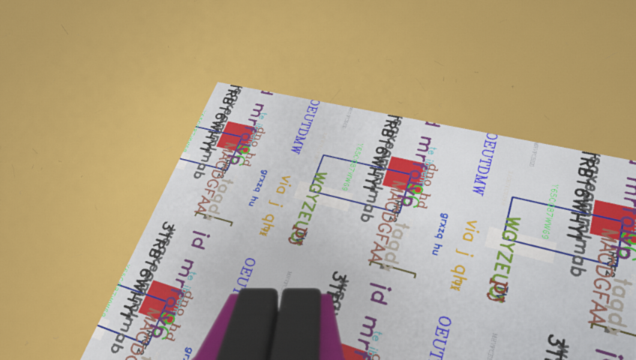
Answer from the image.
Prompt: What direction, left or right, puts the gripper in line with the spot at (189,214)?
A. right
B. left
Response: B

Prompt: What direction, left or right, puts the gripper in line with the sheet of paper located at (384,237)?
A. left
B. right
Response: B

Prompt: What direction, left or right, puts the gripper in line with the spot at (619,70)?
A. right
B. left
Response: A

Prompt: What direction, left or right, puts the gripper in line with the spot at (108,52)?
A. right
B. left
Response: B

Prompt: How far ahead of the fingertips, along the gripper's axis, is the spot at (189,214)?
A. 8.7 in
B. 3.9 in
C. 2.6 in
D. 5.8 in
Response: D

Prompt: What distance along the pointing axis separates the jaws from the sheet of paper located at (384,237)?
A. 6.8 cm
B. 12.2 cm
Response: B

